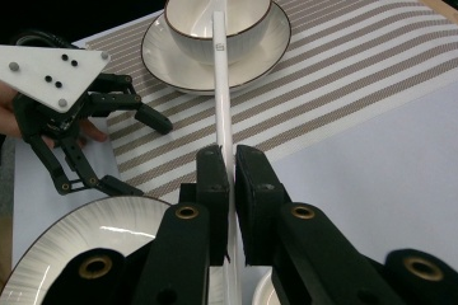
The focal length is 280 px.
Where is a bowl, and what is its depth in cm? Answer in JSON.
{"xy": [188, 13], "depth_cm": 33.3}
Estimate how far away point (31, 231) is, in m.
0.279
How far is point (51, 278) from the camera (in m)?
0.232
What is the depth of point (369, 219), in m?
0.231
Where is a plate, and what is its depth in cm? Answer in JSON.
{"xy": [115, 223], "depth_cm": 24.2}
